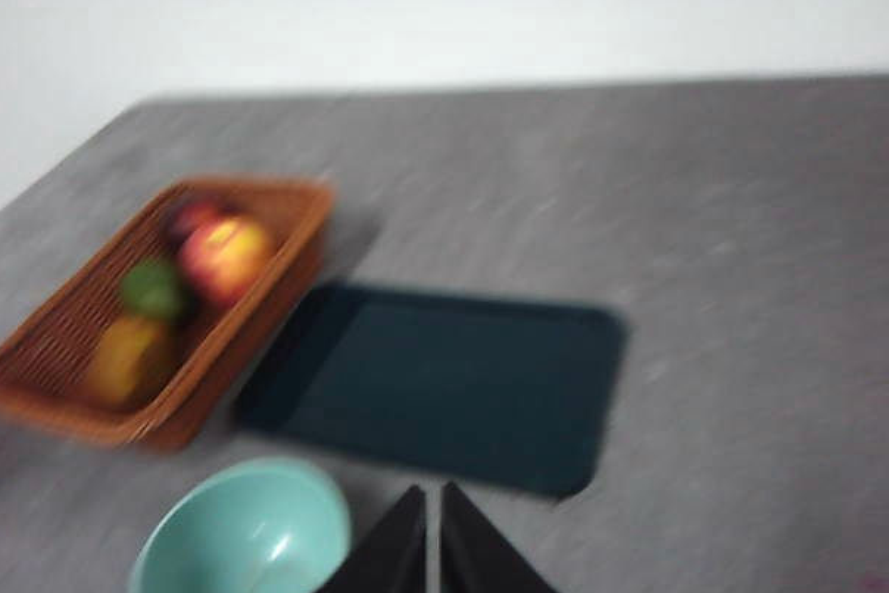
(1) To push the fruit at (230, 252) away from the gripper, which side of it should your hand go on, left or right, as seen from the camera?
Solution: right
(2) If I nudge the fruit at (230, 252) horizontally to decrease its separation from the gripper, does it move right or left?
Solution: right
